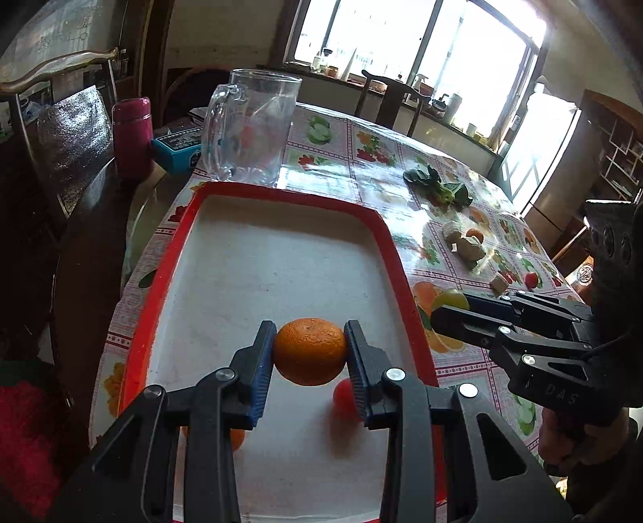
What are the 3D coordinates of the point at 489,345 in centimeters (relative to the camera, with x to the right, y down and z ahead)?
(9.9, 4.4, 10.4)

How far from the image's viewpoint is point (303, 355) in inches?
3.88

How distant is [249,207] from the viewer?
262 mm

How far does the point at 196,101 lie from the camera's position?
130.2cm

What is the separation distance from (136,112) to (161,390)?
0.375 m

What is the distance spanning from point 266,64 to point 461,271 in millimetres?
1642

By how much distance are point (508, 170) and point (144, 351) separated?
2.155 m

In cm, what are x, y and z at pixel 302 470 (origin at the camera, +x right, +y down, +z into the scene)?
(-0.4, 13.2, 11.8)

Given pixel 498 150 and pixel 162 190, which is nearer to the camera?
pixel 162 190

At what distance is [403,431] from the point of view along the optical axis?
0.173 feet

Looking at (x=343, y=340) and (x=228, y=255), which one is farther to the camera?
(x=228, y=255)

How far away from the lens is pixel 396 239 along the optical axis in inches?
12.18

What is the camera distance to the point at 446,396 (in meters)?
0.067

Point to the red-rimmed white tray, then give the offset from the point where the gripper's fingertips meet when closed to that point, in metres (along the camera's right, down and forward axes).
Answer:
[281, 274], offset (-0.024, -0.026, 0.092)

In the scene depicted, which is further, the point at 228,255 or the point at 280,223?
the point at 280,223

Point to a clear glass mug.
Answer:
[249, 129]

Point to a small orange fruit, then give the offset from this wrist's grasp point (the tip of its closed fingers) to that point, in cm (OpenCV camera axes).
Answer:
(237, 439), offset (-4.0, 6.3, -2.1)

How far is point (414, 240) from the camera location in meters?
0.320

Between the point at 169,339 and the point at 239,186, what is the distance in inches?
6.78

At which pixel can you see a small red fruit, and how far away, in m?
(342, 396), 0.140 m

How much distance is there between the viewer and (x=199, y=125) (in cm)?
44.6
